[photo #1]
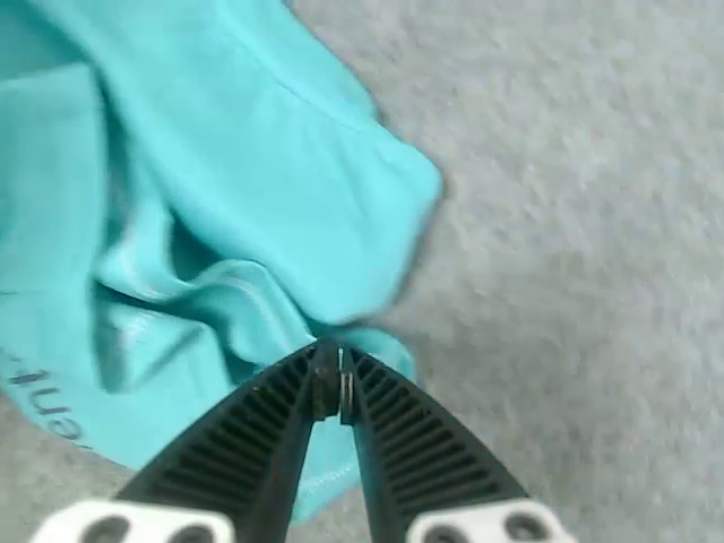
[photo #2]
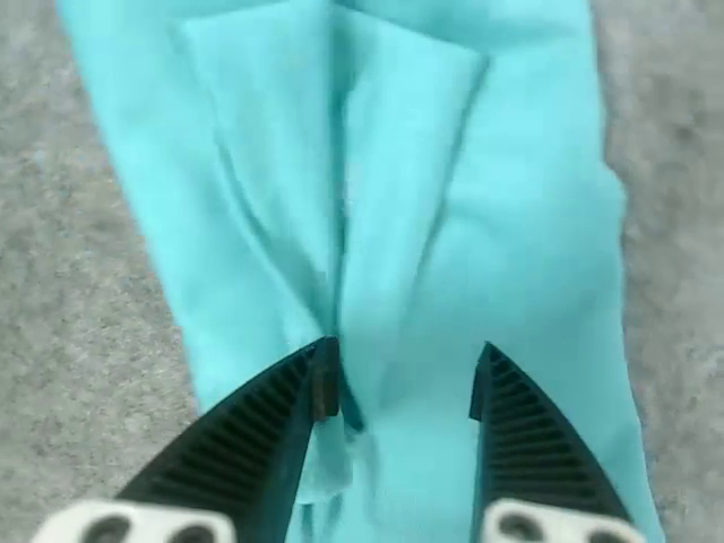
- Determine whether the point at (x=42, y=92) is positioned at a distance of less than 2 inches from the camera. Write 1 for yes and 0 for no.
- 0
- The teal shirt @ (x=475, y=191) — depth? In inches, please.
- 5.3 inches.
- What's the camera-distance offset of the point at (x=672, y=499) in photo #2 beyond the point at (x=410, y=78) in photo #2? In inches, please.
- 2.3 inches.
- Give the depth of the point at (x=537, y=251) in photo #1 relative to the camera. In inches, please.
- 9.7 inches.
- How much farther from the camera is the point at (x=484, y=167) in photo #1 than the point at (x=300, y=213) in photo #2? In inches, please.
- 4.2 inches.
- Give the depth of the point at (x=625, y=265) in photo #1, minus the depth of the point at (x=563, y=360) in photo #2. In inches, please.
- 4.2 inches.
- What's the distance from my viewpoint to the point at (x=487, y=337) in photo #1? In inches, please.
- 9.6 inches.
